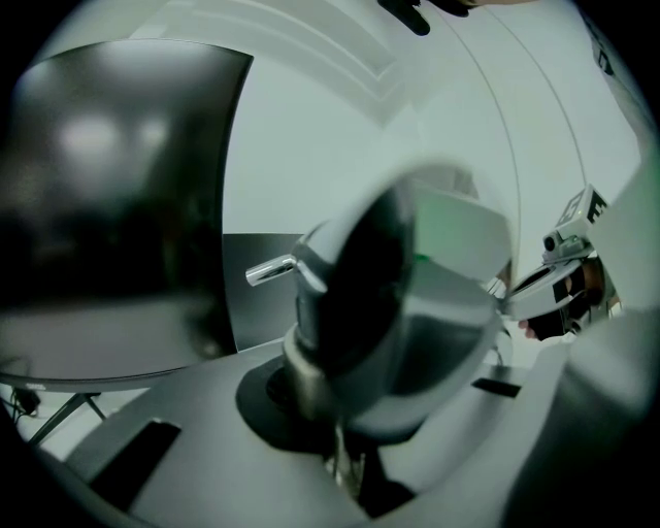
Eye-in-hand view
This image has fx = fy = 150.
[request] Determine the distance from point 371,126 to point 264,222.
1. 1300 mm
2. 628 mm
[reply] 2. 628 mm
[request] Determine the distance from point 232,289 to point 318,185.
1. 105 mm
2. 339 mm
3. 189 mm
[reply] 2. 339 mm
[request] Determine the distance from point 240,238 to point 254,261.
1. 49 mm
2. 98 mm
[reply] 1. 49 mm
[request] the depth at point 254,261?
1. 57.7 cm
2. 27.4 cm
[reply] 2. 27.4 cm
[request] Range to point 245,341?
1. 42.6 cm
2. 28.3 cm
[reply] 2. 28.3 cm
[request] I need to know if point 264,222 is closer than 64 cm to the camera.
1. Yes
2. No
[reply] 1. Yes
